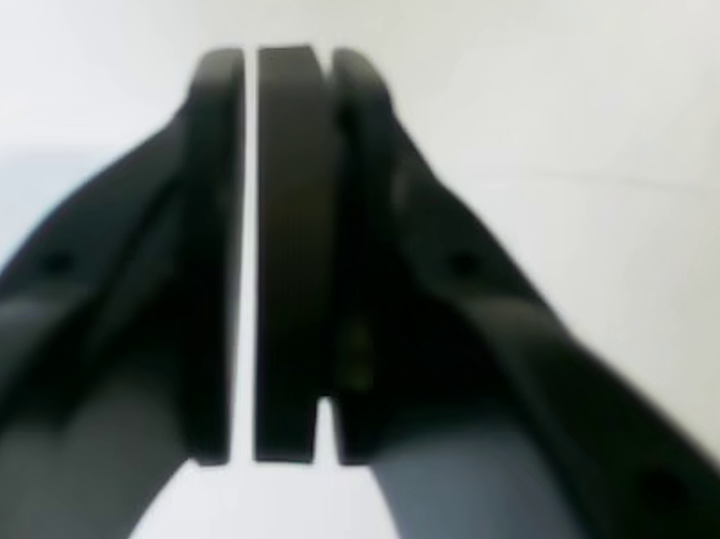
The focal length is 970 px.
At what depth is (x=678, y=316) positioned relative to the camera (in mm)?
152

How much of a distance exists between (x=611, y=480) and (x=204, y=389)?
0.147 ft

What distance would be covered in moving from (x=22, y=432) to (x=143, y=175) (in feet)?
0.110

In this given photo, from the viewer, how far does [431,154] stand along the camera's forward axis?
14.5 cm

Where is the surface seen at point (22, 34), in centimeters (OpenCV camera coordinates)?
(-4.9, -3.4, 13.5)

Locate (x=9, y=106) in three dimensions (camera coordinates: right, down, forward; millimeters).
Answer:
(-51, -24, 136)

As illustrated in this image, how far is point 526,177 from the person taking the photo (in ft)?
0.482

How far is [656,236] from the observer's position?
0.494 feet

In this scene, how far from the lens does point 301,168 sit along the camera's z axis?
95 mm

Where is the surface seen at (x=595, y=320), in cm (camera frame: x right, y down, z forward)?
(3.5, 0.7, 15.0)

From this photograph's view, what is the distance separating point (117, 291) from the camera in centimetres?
8.2

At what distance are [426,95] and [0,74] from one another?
0.063 m

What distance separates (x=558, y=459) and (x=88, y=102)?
0.311 ft

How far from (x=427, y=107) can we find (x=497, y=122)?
1.1 centimetres

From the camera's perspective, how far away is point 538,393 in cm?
7.3

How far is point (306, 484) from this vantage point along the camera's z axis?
0.146m

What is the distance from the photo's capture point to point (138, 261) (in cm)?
8.6
